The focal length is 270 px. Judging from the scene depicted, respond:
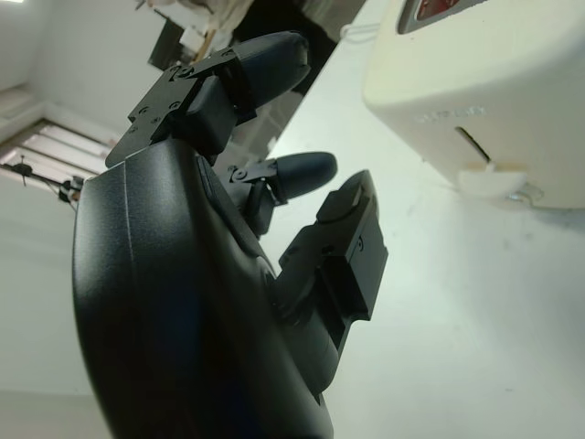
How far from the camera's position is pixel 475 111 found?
0.454ft

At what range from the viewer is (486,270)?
23.0cm

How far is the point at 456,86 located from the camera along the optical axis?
13.4cm

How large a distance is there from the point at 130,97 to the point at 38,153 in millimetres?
1287

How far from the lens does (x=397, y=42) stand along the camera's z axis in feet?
0.575

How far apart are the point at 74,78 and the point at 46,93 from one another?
1.779ft

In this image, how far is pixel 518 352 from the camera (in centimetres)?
19.5

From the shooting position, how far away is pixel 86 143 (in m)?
3.833

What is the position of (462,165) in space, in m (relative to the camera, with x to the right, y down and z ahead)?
(0.127, -0.034, 0.195)

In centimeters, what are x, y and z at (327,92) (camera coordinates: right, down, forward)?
(8.2, -23.2, 52.6)

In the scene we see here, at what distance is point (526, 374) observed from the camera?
0.613 feet

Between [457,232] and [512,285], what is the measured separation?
2.43 inches

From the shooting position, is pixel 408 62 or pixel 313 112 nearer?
pixel 408 62

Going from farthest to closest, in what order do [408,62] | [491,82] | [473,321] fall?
[473,321]
[408,62]
[491,82]

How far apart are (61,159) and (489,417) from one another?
4431mm

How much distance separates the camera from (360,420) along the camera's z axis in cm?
26.2

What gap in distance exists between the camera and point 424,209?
0.956 feet

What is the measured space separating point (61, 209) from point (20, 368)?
1.595 m

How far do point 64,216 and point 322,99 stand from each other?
300.9 centimetres

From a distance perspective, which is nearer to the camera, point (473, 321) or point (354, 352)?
point (473, 321)

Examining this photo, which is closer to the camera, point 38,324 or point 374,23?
point 374,23

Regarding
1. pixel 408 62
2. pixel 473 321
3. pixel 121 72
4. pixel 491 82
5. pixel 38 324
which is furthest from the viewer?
pixel 121 72

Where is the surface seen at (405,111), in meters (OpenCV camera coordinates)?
(0.072, -0.061, 0.162)
